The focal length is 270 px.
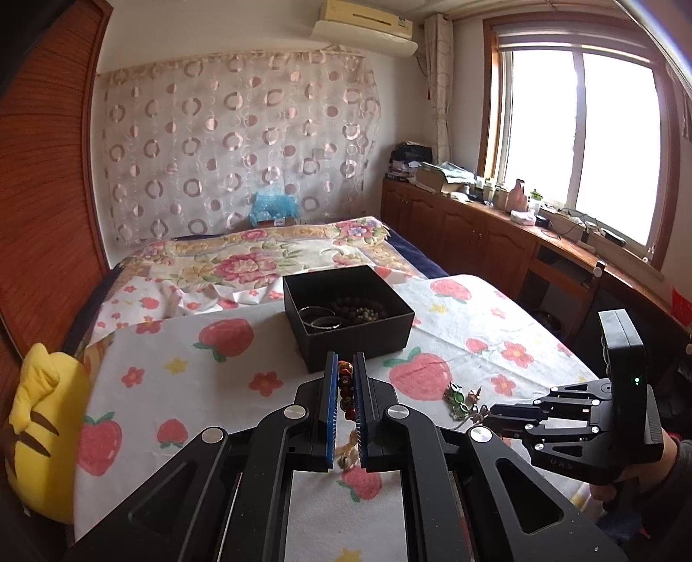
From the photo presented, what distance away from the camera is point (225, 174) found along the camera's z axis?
1712mm

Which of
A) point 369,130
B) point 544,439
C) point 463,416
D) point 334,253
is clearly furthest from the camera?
point 369,130

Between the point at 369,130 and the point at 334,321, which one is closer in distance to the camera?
the point at 334,321

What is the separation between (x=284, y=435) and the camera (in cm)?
6.7

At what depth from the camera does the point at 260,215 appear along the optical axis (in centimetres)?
193.5

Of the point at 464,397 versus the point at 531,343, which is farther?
the point at 531,343

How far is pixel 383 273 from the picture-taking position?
3.034 ft

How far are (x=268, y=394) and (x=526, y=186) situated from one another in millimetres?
1776

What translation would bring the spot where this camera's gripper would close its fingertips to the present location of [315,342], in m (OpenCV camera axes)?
(-0.029, 0.013, 0.130)

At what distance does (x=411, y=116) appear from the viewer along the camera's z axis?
6.493ft

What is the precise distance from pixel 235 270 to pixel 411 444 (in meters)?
1.107

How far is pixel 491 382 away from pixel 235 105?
7.017 ft

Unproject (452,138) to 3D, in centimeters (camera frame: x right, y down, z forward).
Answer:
(90.2, -131.4, 183.6)

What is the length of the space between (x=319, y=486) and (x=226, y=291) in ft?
2.725

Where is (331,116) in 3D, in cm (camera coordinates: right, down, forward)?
(-11.6, -140.1, 176.5)

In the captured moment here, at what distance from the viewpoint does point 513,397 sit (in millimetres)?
256

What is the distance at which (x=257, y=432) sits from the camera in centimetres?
6.8

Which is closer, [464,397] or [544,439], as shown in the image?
[544,439]

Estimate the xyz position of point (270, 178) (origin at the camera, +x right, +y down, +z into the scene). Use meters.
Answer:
(-0.593, -0.914, 1.901)

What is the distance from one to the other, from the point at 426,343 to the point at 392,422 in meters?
0.278

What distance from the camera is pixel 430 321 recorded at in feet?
1.238

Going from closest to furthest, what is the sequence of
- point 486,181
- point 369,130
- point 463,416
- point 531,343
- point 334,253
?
point 463,416
point 531,343
point 334,253
point 486,181
point 369,130

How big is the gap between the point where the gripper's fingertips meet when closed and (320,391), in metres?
0.038

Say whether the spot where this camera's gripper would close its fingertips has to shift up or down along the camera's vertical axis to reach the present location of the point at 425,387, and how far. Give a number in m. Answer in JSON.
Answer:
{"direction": "down", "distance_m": 0.069}

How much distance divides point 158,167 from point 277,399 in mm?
2062

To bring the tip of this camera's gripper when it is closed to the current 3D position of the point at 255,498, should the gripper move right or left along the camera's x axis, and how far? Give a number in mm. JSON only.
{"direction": "left", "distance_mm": 19}

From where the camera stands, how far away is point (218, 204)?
5.914 ft
